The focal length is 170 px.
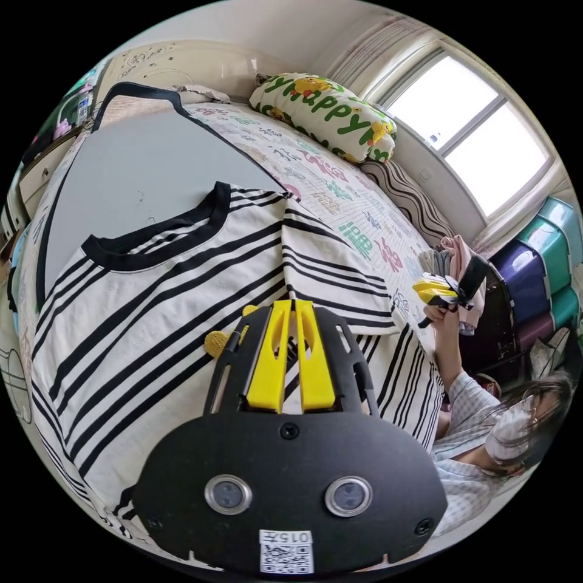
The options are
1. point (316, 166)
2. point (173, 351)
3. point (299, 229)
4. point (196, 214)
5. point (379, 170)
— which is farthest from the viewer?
point (379, 170)

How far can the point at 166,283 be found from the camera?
14.1cm

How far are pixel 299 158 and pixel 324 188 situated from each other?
0.197 metres

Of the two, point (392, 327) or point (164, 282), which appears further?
point (392, 327)

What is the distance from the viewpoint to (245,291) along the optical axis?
7.31 inches

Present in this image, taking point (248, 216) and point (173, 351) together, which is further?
point (248, 216)

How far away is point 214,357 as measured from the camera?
142 millimetres

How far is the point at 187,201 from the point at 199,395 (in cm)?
26.0

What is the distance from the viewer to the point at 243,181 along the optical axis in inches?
11.34

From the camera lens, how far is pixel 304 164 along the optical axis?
48.5 cm

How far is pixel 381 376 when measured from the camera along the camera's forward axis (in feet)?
0.728

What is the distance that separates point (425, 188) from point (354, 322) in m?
1.595

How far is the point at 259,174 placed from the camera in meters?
0.325

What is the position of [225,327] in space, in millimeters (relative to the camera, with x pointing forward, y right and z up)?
(159, -68, -29)

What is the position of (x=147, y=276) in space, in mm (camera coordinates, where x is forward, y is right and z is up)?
(134, -149, 21)

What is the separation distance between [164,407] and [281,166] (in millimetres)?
579

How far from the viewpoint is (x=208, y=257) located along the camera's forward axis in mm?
179

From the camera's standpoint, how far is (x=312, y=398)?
0.061 m

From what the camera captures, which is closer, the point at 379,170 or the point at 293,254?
the point at 293,254

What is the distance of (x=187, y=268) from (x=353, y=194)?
638 millimetres

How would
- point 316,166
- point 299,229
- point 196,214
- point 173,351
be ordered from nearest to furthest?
point 173,351 → point 196,214 → point 299,229 → point 316,166

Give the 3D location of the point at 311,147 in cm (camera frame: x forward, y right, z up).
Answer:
(68.2, 9.0, 78.1)

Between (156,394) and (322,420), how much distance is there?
0.457 feet
